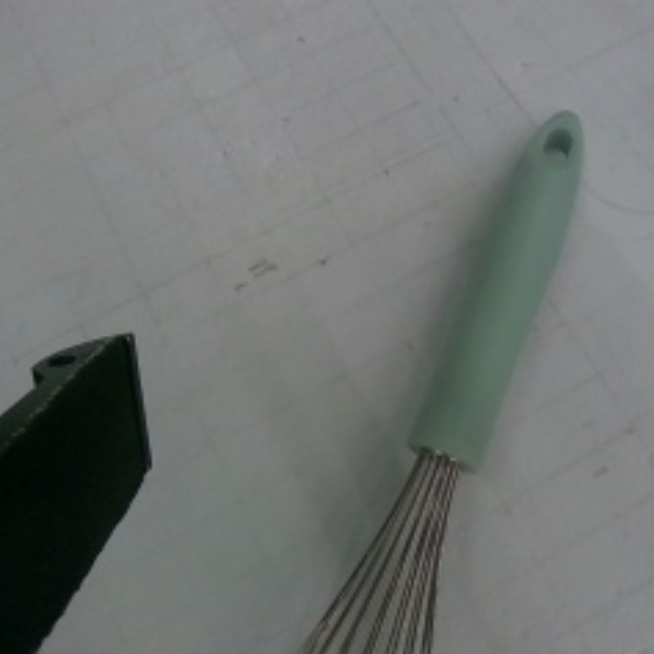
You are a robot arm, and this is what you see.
Does a 9mm opening suffice to grasp the handle at (533, 216) across its width?
No
